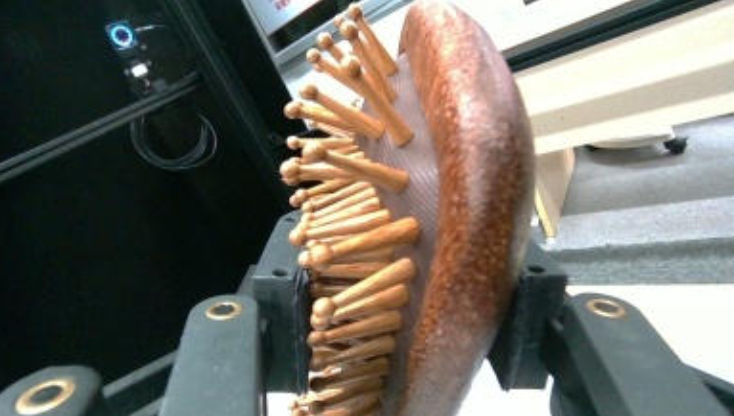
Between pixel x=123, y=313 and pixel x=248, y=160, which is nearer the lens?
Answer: pixel x=123, y=313
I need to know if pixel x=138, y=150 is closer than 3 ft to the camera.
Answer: no
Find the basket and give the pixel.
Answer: no basket visible
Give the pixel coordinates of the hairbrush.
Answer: x=462, y=206
